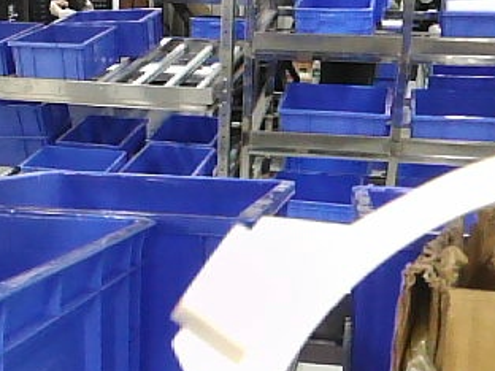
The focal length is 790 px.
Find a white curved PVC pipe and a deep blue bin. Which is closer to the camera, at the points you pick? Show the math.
White curved PVC pipe: pixel (275, 276), depth ~ 11.1 cm
Deep blue bin: pixel (75, 53), depth ~ 261.7 cm
Compare the depths: 11.1 < 261.7
Closer: white curved PVC pipe
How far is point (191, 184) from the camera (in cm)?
102.8
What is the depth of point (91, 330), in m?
0.50
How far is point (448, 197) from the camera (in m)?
0.10
